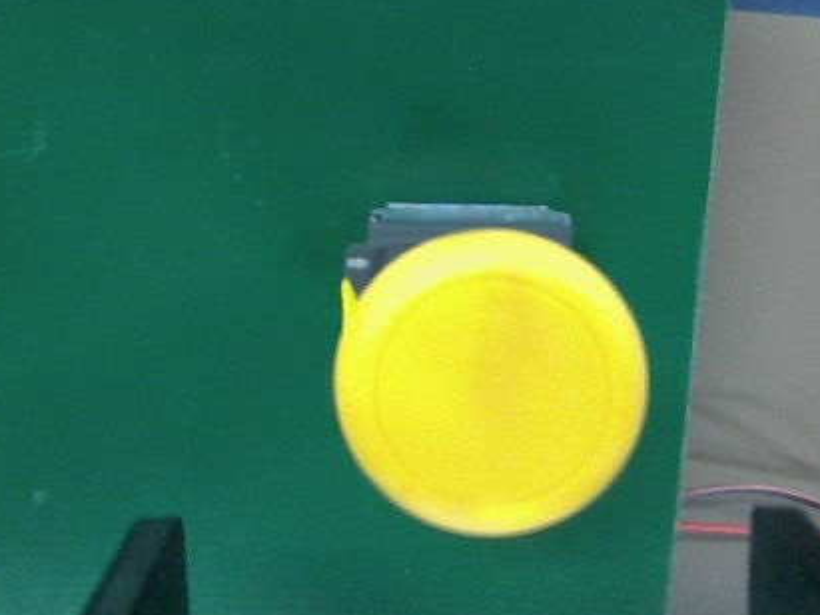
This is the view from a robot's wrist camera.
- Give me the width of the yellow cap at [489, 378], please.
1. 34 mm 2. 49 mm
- 2.
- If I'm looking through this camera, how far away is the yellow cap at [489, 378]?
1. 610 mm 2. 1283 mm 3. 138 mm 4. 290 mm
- 3.
